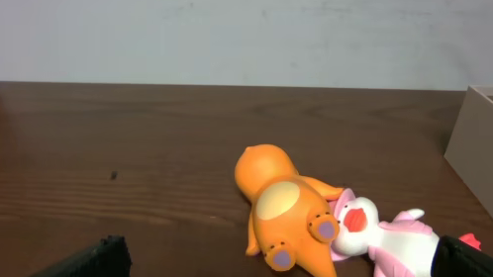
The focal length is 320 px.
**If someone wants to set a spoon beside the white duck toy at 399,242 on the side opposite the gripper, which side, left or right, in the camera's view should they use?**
right

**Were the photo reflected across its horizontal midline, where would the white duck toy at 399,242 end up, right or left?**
right

